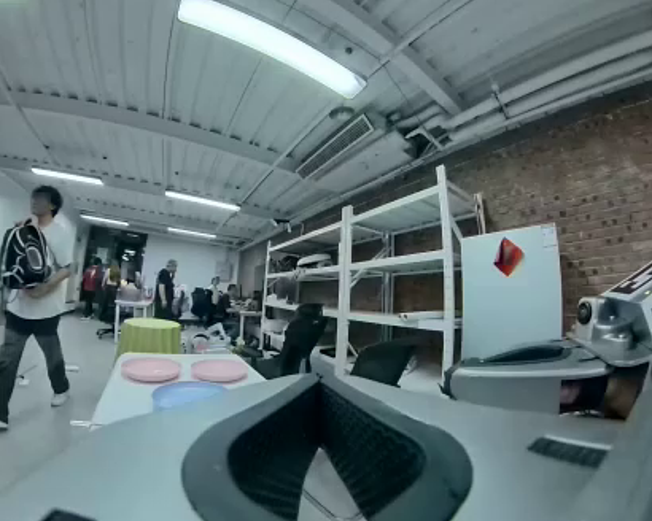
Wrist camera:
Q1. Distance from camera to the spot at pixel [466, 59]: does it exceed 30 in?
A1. yes

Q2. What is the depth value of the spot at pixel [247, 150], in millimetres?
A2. roughly 2670 mm

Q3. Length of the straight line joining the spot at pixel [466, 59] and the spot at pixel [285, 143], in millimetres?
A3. roughly 2105 mm

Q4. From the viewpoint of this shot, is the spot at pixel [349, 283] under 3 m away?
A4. yes

